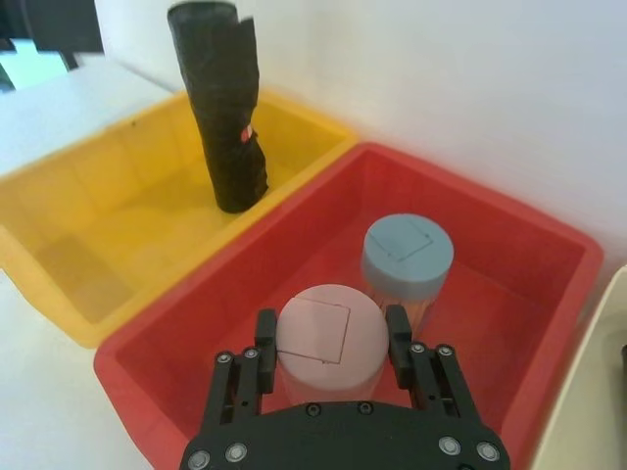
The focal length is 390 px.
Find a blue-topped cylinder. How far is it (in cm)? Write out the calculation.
Pixel: (406, 258)
Edge pixels: (363, 249), (441, 286)
Size in pixels = sqrt((441 - 363)**2 + (286 - 249)**2) = 86 px
Actual size ~ 4.6 cm
Distance from the camera = focal length * actual size / size in pixels = 390 * 4.6 / 86 = 20.9 cm
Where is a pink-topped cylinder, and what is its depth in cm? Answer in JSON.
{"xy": [328, 339], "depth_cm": 16.5}
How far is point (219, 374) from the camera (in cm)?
14.0
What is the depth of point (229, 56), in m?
0.24
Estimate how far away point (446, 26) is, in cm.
23.9
